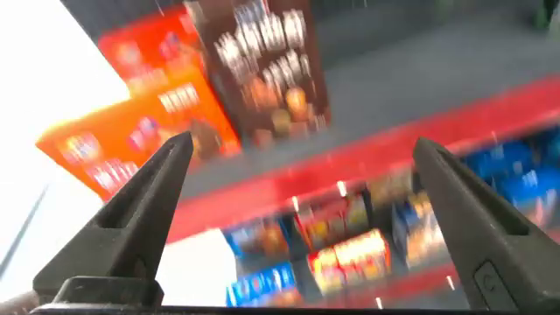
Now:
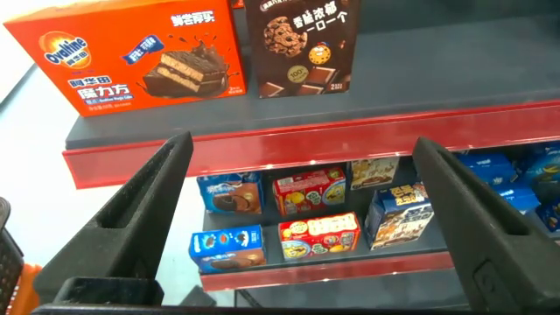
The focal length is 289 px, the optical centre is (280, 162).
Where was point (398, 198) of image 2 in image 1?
[417, 206]
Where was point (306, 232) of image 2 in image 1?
[335, 259]
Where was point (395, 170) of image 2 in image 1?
[411, 179]
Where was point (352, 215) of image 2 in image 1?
[377, 233]
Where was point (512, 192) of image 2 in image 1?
[534, 172]
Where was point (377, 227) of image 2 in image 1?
[405, 240]
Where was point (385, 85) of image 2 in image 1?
[365, 107]
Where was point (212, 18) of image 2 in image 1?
[194, 91]
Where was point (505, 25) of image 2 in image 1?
[467, 24]
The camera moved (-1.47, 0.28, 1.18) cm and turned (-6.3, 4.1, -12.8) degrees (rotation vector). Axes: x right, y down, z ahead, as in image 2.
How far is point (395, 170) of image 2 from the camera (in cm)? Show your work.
Same point in image 1: (411, 179)
Lens distortion: small
With the camera's turn undone = (411, 179) rotated by (6.3, -4.1, 12.8) degrees = (383, 173)
Shift in x = 383 - 395 = -12 px
Pixels from centre = 383 - 280 = 103 px
Depth = (focal length * move right - pixels from centre * move ahead) / shift = (289 * (-1.47) - 103 * 1.18) / (-12) = (-424.83 - 121.54) / (-12) = -546.37 / (-12) = 45.5 cm
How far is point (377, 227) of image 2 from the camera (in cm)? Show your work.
Same point in image 1: (405, 240)
Lens distortion: small
With the camera's turn undone = (405, 240) rotated by (6.3, -4.1, 12.8) degrees = (363, 227)
Shift in x = 363 - 377 = -14 px
Pixels from centre = 363 - 280 = 83 px
Depth = (focal length * move right - pixels from centre * move ahead) / shift = (289 * (-1.47) - 83 * 1.18) / (-14) = (-424.83 - 97.94) / (-14) = -522.77 / (-14) = 37.3 cm
